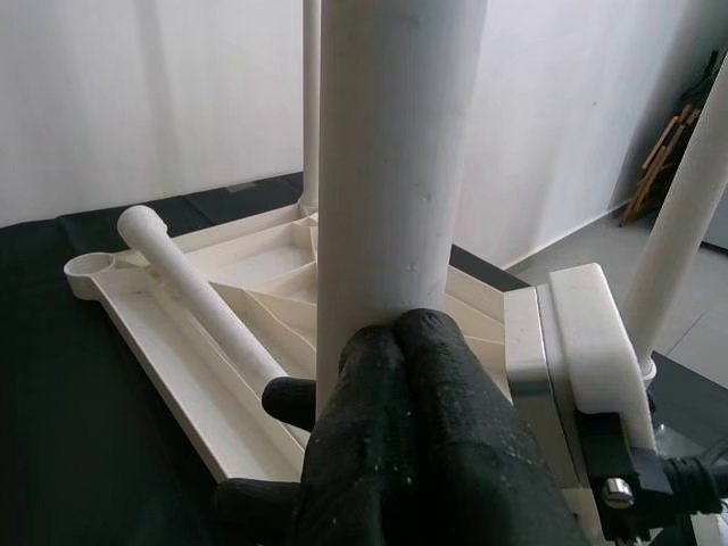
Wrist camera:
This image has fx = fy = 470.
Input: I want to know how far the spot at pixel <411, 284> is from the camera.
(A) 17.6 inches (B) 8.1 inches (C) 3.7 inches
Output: (C) 3.7 inches
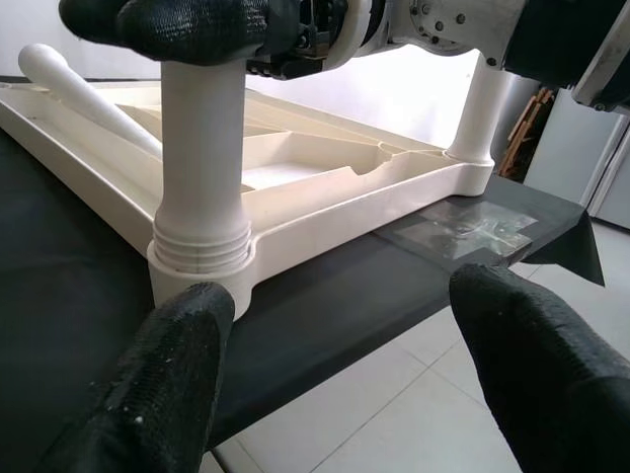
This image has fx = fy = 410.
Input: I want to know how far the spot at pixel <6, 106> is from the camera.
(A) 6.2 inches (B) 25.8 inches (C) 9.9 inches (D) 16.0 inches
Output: (D) 16.0 inches
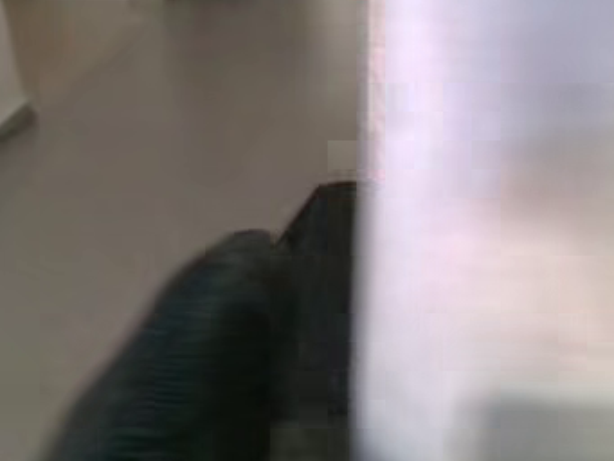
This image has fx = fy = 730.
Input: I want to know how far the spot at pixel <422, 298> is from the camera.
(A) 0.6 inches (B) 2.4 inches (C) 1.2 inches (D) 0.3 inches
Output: (B) 2.4 inches
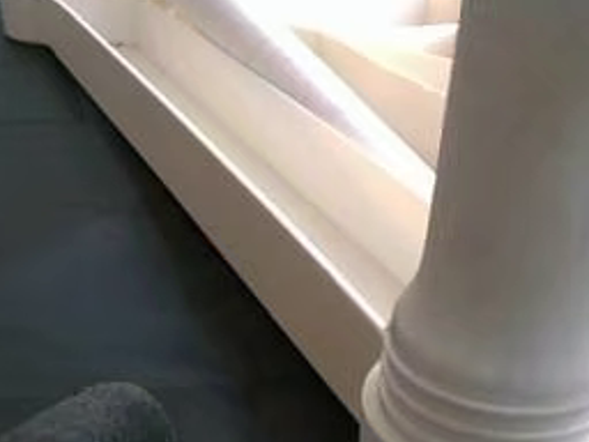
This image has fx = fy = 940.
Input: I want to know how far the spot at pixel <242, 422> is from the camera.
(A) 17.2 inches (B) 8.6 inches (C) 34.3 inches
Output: (B) 8.6 inches
